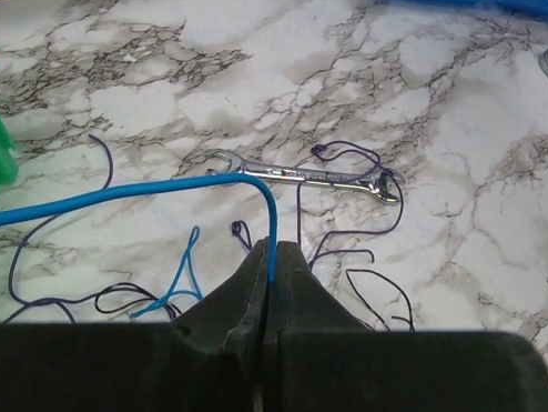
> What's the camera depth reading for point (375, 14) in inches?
15.9
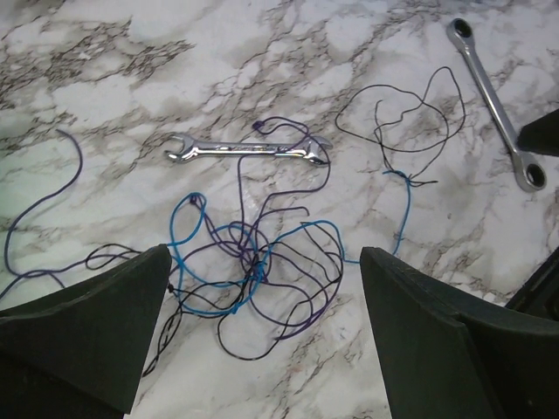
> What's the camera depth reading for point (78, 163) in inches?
10.1
